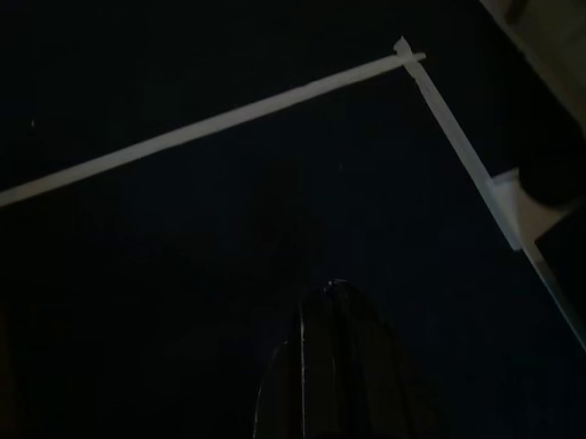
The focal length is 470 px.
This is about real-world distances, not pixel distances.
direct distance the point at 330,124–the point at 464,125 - 22.2 cm
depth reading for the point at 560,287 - 67.1 cm
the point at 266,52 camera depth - 84.0 cm
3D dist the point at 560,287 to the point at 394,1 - 57.7 cm
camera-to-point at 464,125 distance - 76.4 cm
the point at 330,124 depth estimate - 77.9 cm
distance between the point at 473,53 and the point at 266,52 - 37.0 cm
